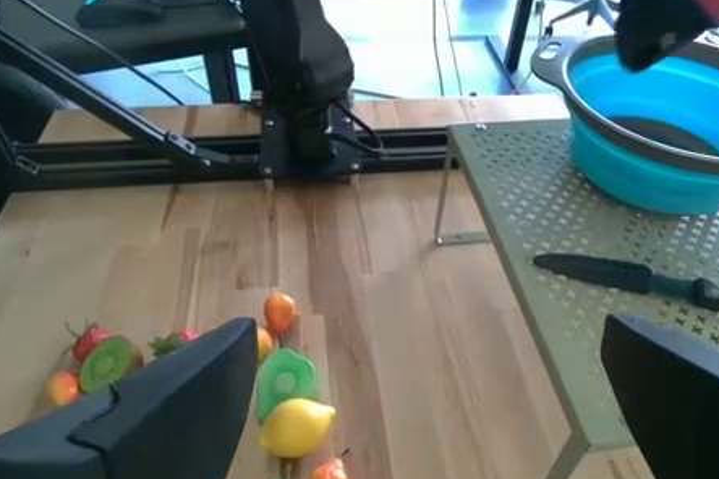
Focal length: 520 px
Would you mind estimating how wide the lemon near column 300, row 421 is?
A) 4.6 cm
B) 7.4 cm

A

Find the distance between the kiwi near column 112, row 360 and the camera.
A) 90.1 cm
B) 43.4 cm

B

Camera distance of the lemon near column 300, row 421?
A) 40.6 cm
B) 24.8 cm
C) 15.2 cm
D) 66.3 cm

A

